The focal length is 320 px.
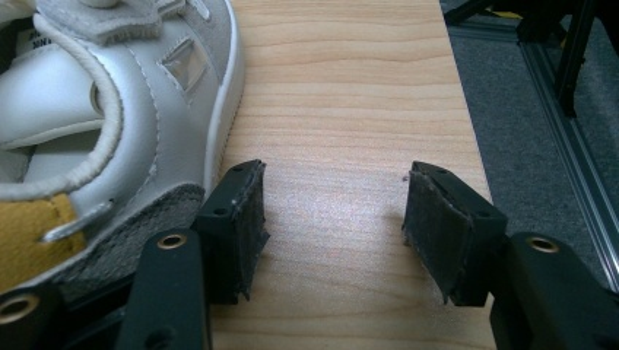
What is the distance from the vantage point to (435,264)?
77 mm

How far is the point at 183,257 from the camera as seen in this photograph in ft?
0.189

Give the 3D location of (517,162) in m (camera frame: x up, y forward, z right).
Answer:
(0.031, 0.821, 0.543)

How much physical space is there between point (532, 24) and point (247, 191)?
1.295 meters

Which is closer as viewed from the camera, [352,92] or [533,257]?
[533,257]

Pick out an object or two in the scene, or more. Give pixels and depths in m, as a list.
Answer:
- shoe [110,110]: 0.062 m

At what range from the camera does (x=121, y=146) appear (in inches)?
2.41

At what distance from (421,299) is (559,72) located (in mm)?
1155

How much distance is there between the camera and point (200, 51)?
9.8 centimetres

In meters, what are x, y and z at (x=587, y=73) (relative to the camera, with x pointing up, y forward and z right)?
(0.316, 0.983, 0.869)

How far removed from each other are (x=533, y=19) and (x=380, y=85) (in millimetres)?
1212

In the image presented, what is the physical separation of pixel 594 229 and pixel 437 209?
0.928 m

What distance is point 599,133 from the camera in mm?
873

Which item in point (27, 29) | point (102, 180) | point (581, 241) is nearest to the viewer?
point (102, 180)

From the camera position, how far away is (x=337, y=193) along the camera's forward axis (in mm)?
114

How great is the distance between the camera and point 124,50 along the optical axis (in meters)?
0.070

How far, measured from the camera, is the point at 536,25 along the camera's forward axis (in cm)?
101.7

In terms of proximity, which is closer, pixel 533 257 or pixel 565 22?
pixel 533 257
